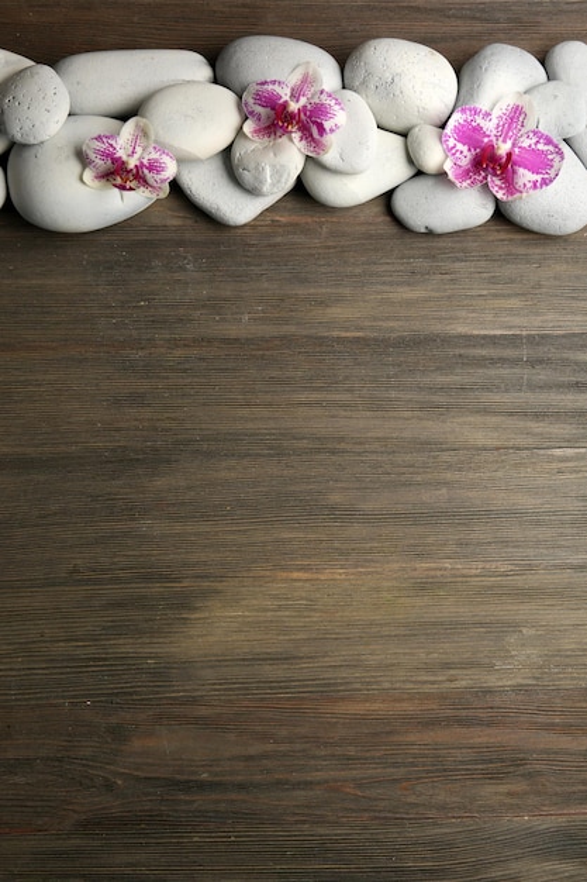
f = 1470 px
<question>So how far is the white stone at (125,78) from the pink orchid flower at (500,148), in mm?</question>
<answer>Approximately 236 mm.</answer>
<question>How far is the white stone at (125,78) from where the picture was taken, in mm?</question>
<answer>Approximately 914 mm.</answer>
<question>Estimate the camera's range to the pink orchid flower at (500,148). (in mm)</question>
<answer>Approximately 899 mm.</answer>
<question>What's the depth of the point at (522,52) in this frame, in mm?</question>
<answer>Approximately 929 mm.</answer>
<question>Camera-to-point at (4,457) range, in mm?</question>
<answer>Approximately 895 mm.</answer>
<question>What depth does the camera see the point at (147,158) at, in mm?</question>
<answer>Approximately 893 mm.</answer>
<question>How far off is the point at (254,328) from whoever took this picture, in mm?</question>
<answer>Approximately 910 mm.</answer>
